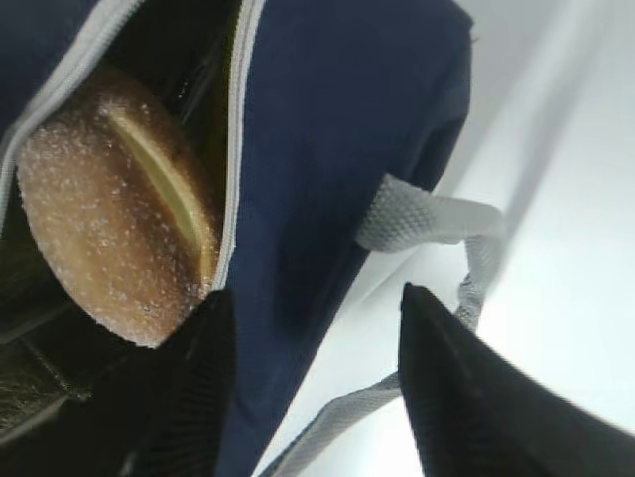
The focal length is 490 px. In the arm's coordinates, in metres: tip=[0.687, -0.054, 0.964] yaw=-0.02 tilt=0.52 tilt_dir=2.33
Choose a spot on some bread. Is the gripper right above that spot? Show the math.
Bread: at (124, 221)
Where the gripper would land: (424, 244)
Offset right in the image ≈ -0.062 m
Offset up in the image ≈ 0.024 m
Image right, in the arm's axes = (cos(yaw), sin(yaw)) = (cos(-0.02), sin(-0.02)) = (1.000, -0.020)
Image up, in the arm's axes = (-sin(yaw), cos(yaw)) = (0.020, 1.000)
Move = offset right × image right + offset up × image up = -0.062 × (1.000, -0.020) + 0.024 × (0.020, 1.000) = (-0.062, 0.025) m
Target = tip + move = (0.687, -0.054) + (-0.062, 0.025) = (0.625, -0.029) m
Distance to move = √((-0.062)² + 0.025²) = 0.067 m
Lined up (within 0.02 m)? 0.067 ≥ 0.02, so no
